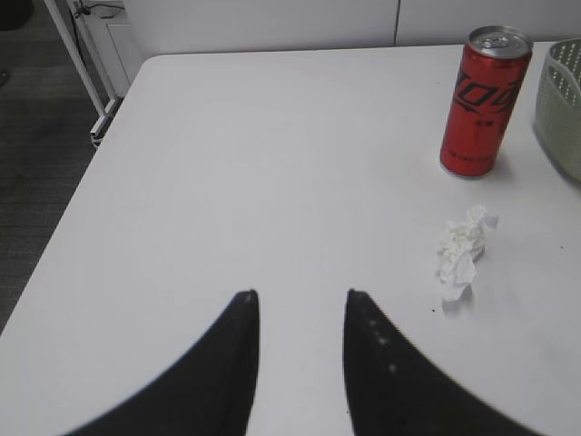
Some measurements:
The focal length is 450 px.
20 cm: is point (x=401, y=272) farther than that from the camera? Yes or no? Yes
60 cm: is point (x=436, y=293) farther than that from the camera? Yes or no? No
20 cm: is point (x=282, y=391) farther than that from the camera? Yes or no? Yes
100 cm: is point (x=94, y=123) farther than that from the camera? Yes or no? Yes
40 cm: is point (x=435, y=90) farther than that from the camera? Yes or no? Yes
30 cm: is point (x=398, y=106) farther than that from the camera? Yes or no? Yes
